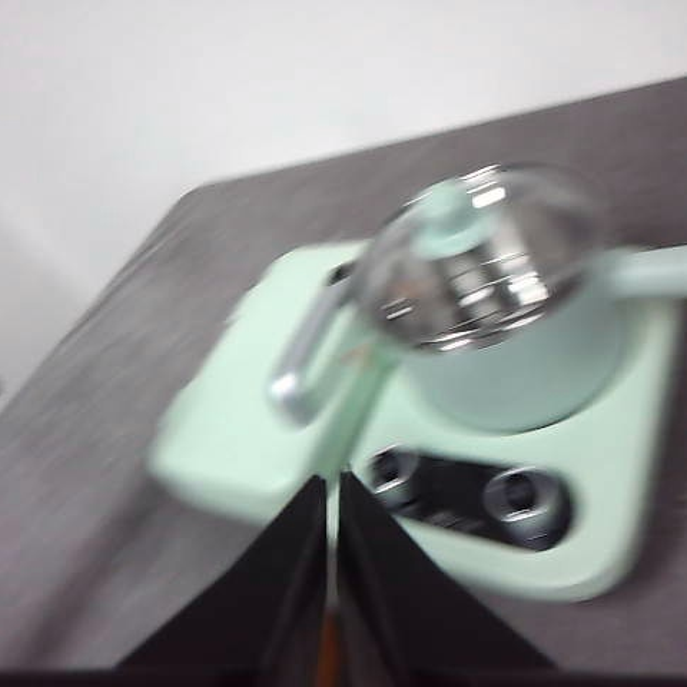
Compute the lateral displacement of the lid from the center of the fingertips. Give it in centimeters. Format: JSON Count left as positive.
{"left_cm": -9.4}

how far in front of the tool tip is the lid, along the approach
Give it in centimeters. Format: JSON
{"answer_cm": 25.8}

